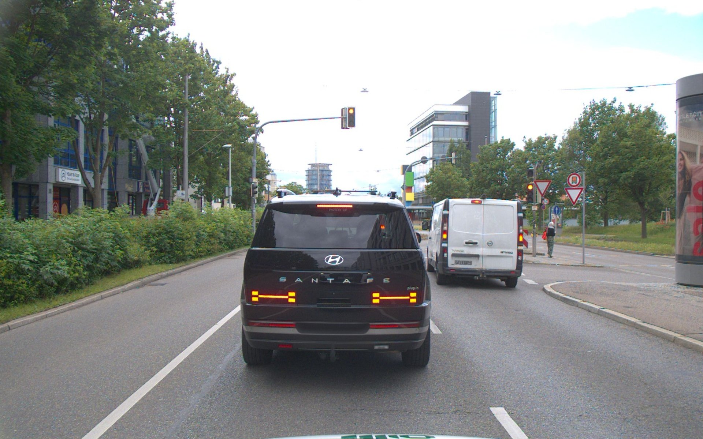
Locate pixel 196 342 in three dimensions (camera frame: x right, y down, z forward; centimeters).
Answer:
(-197, 148, 723)

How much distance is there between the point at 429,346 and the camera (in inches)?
220

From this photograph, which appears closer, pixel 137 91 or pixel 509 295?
pixel 509 295

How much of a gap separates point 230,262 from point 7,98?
8383 millimetres

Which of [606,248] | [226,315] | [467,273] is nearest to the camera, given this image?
[226,315]

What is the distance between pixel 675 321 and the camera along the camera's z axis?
8475 millimetres

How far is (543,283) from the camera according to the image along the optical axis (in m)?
14.9

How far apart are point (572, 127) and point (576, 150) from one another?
559cm

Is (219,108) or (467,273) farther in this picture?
(219,108)

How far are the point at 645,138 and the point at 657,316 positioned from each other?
42334 millimetres

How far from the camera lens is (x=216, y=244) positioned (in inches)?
856

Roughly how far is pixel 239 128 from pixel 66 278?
36.9 metres

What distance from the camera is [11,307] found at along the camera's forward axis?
973 cm

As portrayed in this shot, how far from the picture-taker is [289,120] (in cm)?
2892

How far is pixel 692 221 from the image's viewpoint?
14099 mm

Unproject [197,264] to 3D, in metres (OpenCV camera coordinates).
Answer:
(-5.12, 1.48, 18.92)

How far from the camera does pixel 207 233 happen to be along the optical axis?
20454 mm

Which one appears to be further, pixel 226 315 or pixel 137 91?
pixel 137 91

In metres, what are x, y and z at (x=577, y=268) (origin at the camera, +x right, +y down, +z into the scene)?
(8.35, 1.91, 22.40)

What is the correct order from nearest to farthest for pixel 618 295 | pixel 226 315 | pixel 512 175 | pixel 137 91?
1. pixel 226 315
2. pixel 618 295
3. pixel 137 91
4. pixel 512 175

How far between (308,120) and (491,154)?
44545 mm

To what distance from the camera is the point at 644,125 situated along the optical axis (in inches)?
1854

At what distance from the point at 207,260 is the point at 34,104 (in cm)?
812
